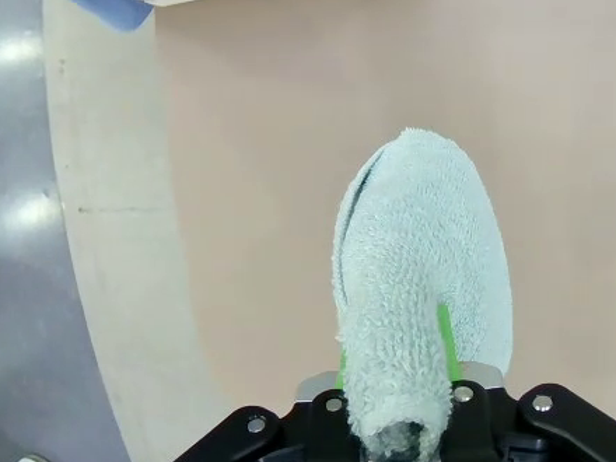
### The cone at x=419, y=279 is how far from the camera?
5.5 in

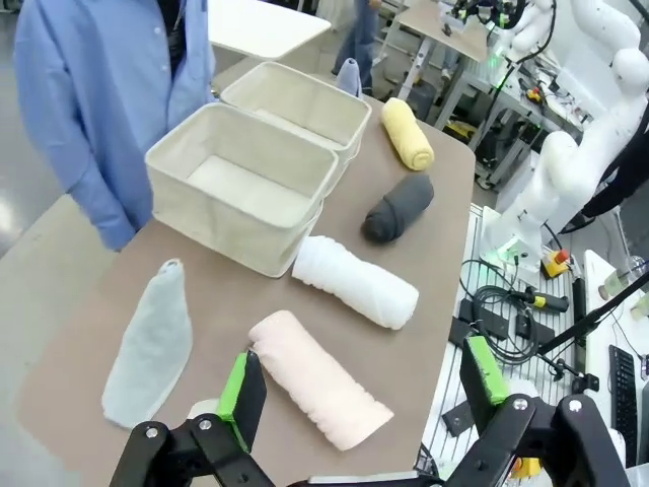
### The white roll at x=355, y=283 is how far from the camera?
22.9 in

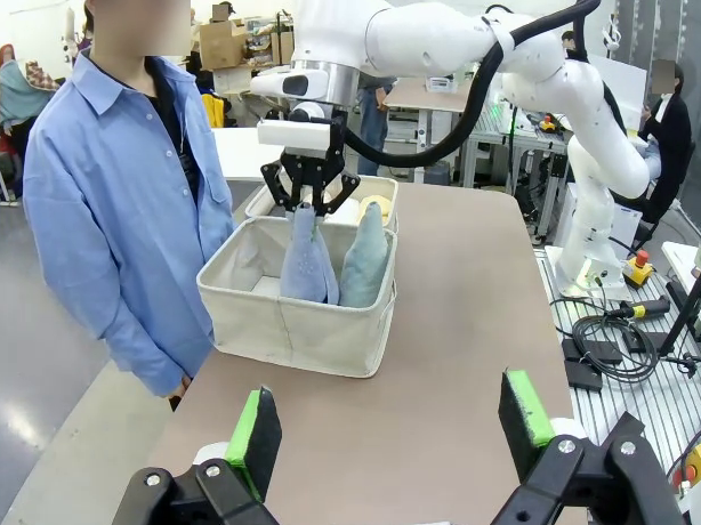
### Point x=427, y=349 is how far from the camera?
26.1 in

